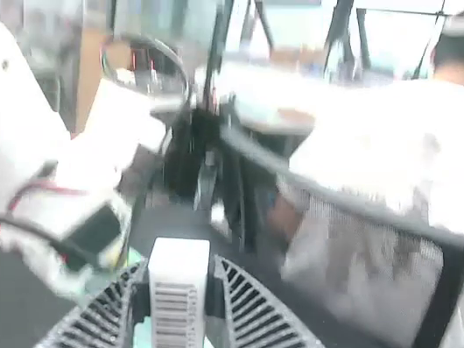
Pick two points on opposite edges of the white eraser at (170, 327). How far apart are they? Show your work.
Physical size ≈ 1.7 cm
Edges: (152, 326), (204, 330)
Size in pixels = sqrt((204 - 152)^2 + (330 - 326)^2) = 52 px
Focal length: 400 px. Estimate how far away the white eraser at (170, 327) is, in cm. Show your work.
Depth = focal length * physical size / size in pixels = 400 * 1.7 / 52 = 13.1 cm
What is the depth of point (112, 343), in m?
0.09
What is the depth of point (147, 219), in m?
0.74
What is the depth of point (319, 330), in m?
0.54
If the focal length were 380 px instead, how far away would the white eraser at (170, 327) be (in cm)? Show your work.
Depth = focal length * physical size / size in pixels = 380 * 1.7 / 52 = 12.4 cm
